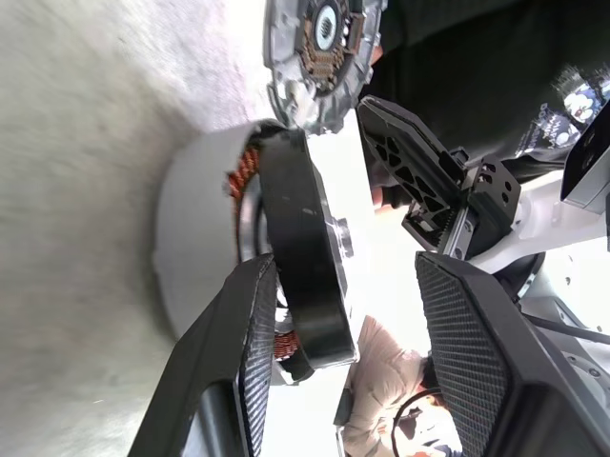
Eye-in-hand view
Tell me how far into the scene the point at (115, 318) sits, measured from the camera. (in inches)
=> 3.6 in, roughly.
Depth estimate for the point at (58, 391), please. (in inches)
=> The depth is 2.9 in.
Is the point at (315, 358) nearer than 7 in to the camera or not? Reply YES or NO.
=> YES
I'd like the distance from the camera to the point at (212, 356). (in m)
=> The camera is 0.064 m from the point at (212, 356).
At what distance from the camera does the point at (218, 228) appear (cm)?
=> The point at (218, 228) sits about 9.7 cm away.
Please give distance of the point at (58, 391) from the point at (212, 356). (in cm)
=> roughly 3.7 cm
